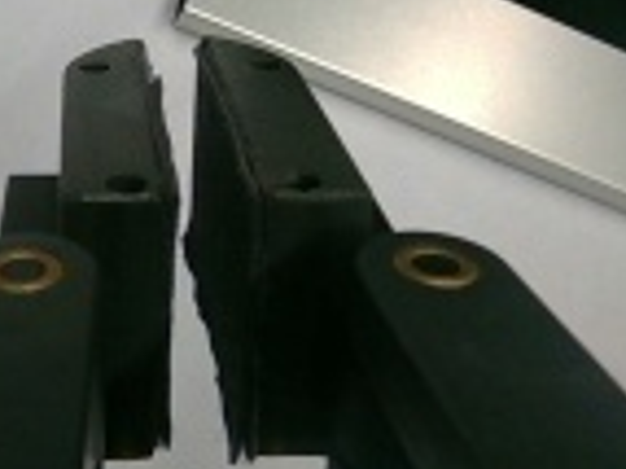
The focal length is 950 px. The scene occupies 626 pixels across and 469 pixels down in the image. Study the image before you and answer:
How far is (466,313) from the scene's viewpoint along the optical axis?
75 mm

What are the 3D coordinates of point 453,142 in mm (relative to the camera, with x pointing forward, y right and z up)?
(180, 24, 17)

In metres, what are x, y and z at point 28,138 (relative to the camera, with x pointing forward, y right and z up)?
(0.141, -0.044, 0.015)

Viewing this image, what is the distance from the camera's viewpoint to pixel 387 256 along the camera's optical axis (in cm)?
8.1

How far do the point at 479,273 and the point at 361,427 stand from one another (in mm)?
16

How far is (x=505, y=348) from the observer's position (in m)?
0.071

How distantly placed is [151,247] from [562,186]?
0.126m

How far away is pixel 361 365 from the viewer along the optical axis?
0.080 m

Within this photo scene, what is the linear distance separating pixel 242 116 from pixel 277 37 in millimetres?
75

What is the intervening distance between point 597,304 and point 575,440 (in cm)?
12.4

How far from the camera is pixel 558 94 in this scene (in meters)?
0.192

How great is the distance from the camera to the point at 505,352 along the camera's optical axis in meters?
0.070

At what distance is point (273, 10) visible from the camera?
16.7cm

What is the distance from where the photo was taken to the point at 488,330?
0.238 feet

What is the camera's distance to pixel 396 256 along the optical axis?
3.18 inches

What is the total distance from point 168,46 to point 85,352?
3.99 inches

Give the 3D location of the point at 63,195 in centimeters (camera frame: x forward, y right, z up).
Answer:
(7.8, -2.1, 0.3)
